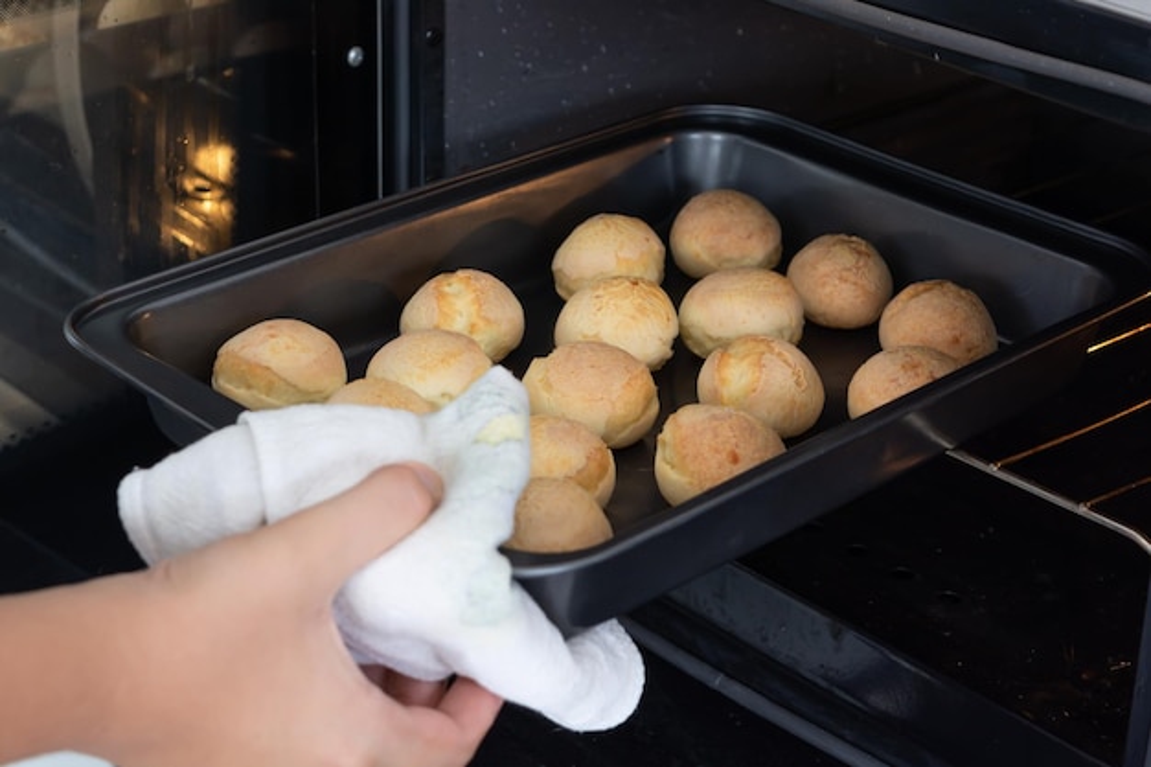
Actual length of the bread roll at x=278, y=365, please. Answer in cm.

5

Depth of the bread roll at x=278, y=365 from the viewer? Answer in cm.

100

